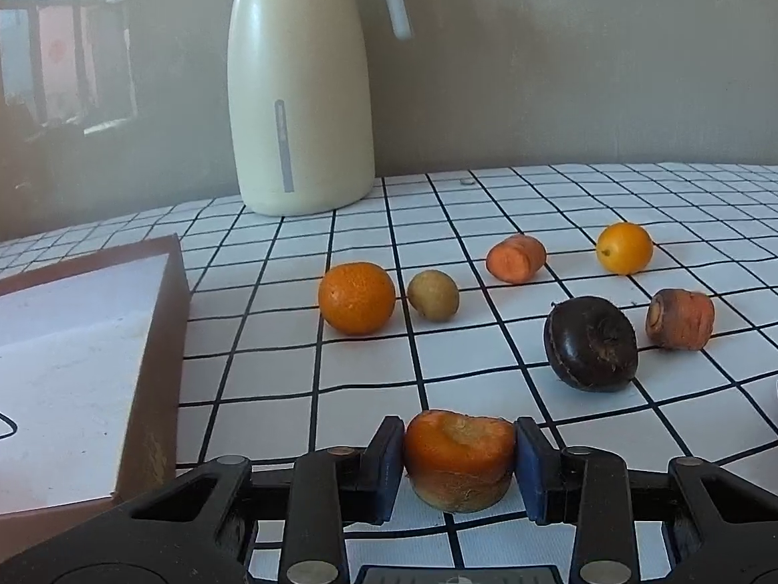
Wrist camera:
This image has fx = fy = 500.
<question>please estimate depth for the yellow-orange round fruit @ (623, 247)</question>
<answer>Around 29.0 cm.</answer>
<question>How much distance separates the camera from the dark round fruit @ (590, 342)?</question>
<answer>It's about 19.7 cm away.</answer>
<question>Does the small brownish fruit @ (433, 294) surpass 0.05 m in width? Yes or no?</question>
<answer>no</answer>
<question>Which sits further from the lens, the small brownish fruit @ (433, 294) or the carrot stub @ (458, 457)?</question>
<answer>Probably the small brownish fruit.</answer>
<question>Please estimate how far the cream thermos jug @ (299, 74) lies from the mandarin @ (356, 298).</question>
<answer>23.7 cm or so.</answer>
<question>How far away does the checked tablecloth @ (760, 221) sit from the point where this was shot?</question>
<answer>That's 39.7 cm.</answer>
